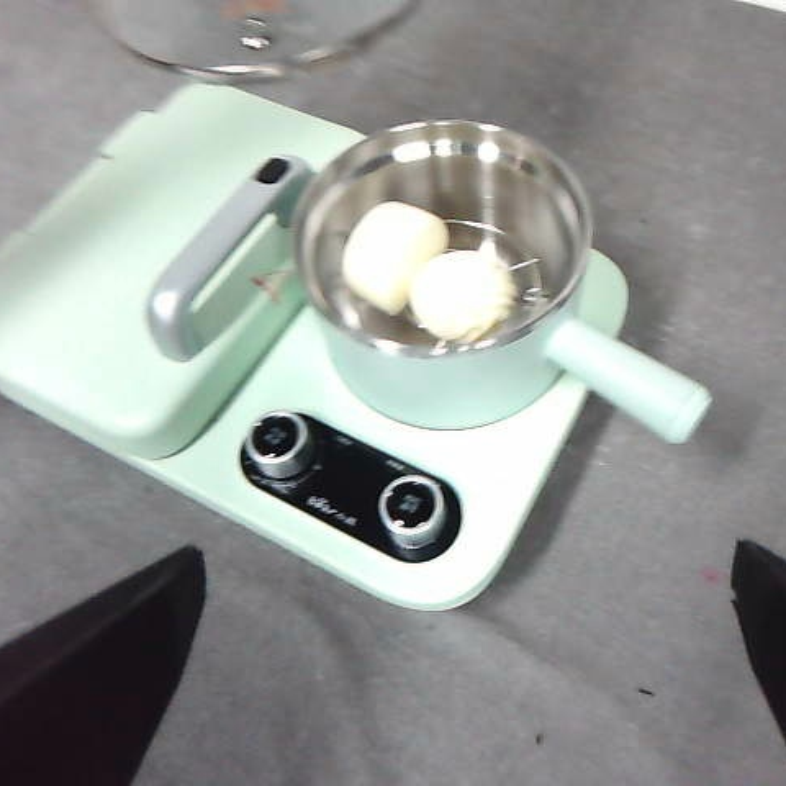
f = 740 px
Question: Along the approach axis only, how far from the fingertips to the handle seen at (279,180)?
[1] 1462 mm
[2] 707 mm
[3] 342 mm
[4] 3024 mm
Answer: 3

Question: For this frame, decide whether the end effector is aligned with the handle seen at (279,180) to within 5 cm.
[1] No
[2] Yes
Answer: 1

